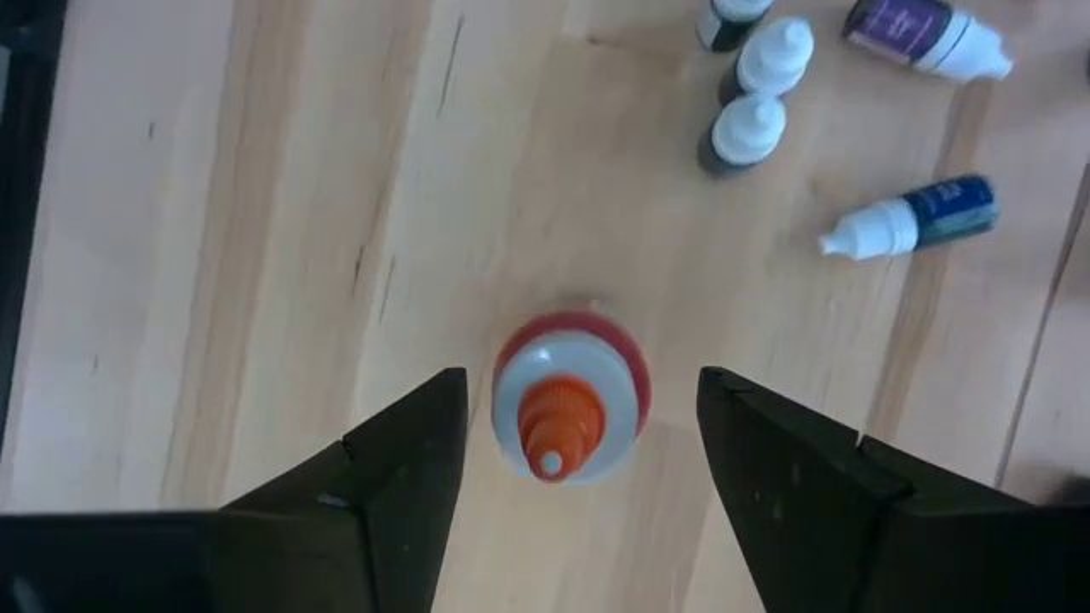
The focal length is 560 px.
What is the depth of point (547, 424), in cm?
8.6
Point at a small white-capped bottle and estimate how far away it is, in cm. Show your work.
Location: (740, 142)
Opposite edges: (717, 119), (770, 154)
Apparent span = sqrt((770 - 717)**2 + (154 - 119)**2) = 64 px
True span ~ 1.7 cm
Distance = focal length * true span / apparent span = 560 * 1.7 / 64 = 14.9 cm
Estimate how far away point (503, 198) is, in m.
0.195
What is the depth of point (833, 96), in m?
0.181
